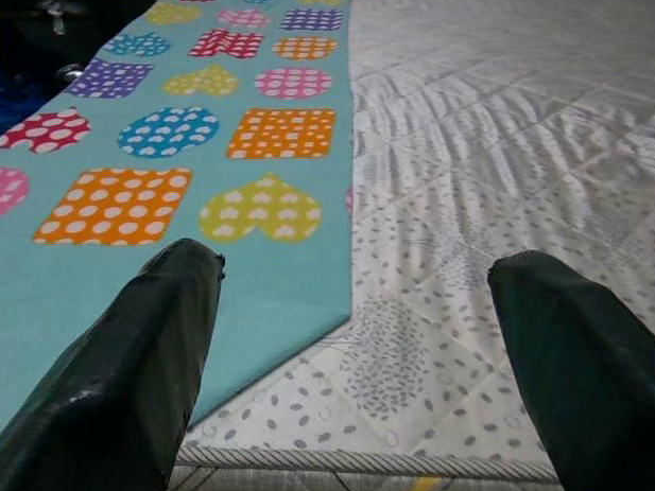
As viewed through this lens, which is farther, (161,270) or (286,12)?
(286,12)

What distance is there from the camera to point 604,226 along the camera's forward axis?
0.451 m

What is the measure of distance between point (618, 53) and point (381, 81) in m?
0.480

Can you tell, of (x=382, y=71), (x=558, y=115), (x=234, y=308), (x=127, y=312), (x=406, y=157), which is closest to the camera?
(x=127, y=312)

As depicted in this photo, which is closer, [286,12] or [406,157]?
[406,157]

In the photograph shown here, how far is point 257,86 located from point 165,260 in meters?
0.693

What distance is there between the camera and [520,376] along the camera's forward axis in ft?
0.300

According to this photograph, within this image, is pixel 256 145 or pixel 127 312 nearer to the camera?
pixel 127 312

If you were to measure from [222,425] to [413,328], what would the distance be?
0.164 metres

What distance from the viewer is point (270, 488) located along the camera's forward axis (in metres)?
0.276

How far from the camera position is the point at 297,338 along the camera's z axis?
1.126 feet

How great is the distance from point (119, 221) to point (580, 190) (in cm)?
51.2

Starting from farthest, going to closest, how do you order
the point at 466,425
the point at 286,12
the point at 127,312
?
the point at 286,12 > the point at 466,425 > the point at 127,312

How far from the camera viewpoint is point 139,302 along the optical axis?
69 mm

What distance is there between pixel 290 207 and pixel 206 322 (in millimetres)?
389

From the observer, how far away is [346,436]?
291 millimetres

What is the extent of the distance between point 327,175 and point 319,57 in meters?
0.394

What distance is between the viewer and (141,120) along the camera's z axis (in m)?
0.631

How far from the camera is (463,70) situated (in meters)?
0.769

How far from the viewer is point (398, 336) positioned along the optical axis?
0.350 m

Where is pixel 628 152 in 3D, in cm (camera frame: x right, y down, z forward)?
(38.7, -12.0, 56.1)

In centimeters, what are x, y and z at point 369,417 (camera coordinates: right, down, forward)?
(2.9, 11.9, 30.0)

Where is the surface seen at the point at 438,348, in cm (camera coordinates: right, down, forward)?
(8.7, 8.1, 34.2)
